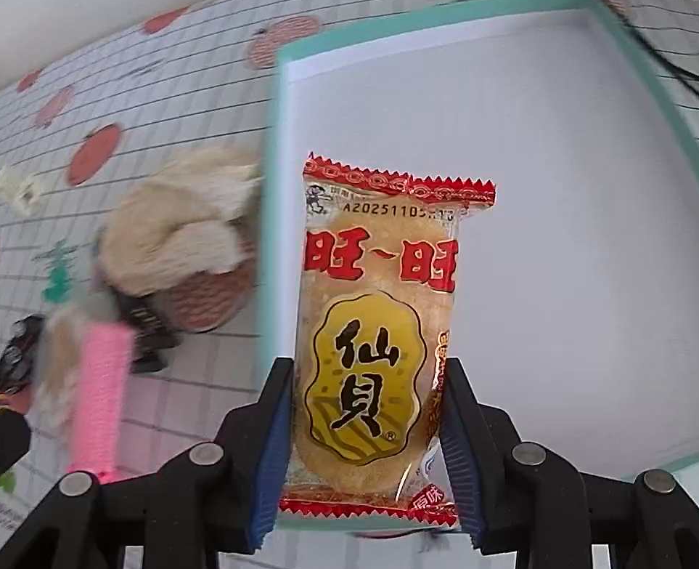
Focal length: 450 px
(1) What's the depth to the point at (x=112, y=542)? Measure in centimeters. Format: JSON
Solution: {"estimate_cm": 7}
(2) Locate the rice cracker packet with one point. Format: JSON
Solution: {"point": [382, 323]}
